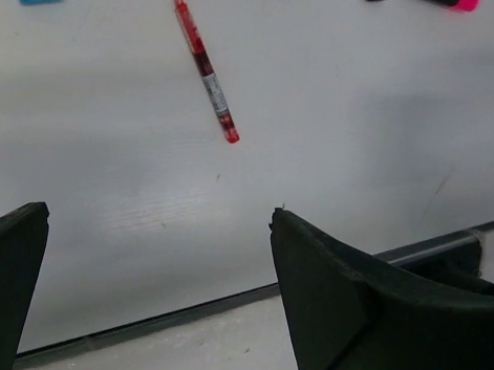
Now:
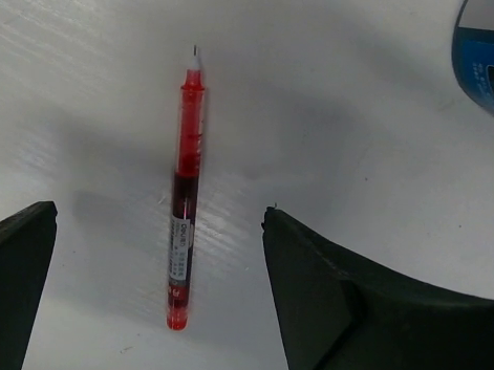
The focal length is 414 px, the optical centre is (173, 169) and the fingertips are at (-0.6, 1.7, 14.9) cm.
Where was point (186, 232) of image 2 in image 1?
[215, 80]
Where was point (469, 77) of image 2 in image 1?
out of view
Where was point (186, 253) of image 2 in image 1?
[220, 92]
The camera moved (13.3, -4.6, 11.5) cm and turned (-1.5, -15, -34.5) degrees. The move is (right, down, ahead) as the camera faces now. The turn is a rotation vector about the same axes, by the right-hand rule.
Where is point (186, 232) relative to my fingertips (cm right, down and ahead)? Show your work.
In image 1: (215, 80)
Lens distortion: small
With the camera's turn undone = (215, 80) rotated by (1.5, 15, 34.5) degrees = (376, 138)
Parallax in x = 376 − 186 = 190 px
Pixels from centre = 376 − 173 = 203 px
Depth = (focal length × move right − pixels from centre × move ahead) / parallax = (414 × 13.3 − 203 × 11.5) / 190 = (5506.2 − 2334.5) / 190 = 3171.7 / 190 = 16.7 cm
Right of the camera = (x − centre x) × depth / focal length = (186 − 173) × 16.7 / 414 = 0.5 cm
Down from the camera = (y − centre y) × depth / focal length = (232 − 169) × 16.7 / 414 = 2.5 cm
From the fingertips = (right, down, depth) − fingertips = (0.5, 2.5, 16.7) − (-0.6, 1.7, 14.9) = (1.1, 0.8, 1.8) cm
Would the fingertips close on that exact spot? no
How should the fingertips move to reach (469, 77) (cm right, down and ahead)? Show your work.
In image 1: out of view, so can't triangulate
Depth ≈ 14.6 cm
Right of the camera ≈ 10.6 cm
Down from the camera ≈ -3.3 cm
From the fingertips = (right, down, depth) − fingertips = (10.6, -3.3, 14.6) − (-0.6, 1.7, 14.9) = (11.2, -5.0, -0.3) cm
Would the fingertips close on that exact spot? no
